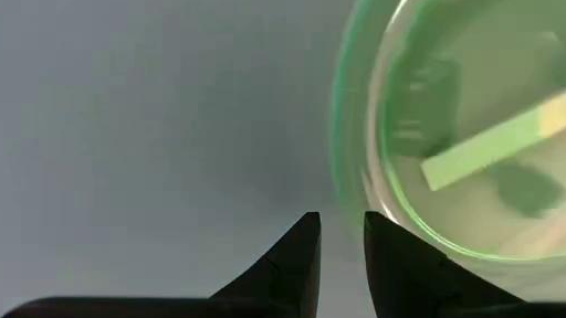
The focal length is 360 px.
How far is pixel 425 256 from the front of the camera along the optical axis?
0.072 m

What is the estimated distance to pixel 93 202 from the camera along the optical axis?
0.372ft

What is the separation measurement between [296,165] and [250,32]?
0.141ft

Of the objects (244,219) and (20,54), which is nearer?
(20,54)

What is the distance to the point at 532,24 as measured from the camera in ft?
0.362

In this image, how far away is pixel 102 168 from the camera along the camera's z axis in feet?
0.362

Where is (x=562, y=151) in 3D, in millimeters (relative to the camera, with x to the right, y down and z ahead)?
(101, -3, 122)

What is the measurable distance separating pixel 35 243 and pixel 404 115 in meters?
0.124

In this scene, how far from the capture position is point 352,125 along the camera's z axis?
11.7cm

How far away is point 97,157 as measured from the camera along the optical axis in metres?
0.109

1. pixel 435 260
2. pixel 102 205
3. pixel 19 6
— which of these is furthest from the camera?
pixel 102 205

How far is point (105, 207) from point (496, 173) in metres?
0.132

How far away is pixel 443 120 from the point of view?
117 mm

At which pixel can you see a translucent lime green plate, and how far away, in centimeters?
(504, 137), 11.9 centimeters

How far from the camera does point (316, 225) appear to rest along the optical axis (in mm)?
93

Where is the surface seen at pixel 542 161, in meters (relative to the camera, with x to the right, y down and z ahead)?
(0.094, 0.001, 0.122)

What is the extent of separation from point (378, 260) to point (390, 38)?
6.8cm

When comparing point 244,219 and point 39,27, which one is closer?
point 39,27
